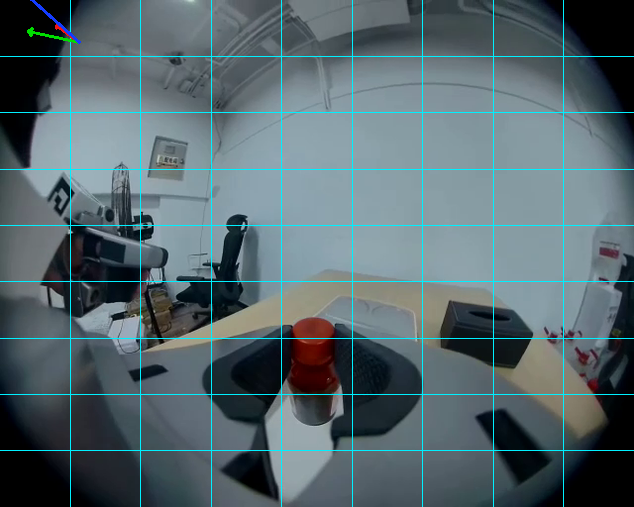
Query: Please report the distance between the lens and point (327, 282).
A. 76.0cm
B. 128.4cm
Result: A.
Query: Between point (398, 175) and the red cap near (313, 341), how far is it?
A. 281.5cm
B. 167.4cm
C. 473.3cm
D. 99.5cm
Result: D.
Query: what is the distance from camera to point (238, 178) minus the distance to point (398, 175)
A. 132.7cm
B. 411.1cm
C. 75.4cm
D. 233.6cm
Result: C.
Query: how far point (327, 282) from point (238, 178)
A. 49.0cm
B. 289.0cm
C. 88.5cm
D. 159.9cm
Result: D.
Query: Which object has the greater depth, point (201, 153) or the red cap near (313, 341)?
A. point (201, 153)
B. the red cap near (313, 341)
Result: A.
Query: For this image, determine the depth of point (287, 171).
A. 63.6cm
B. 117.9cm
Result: B.
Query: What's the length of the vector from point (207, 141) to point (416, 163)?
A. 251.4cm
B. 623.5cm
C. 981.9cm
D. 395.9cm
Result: A.
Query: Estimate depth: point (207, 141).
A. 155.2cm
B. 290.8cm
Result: A.
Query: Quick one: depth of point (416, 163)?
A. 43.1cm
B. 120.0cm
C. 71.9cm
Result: C.
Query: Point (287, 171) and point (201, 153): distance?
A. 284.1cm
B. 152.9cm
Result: B.
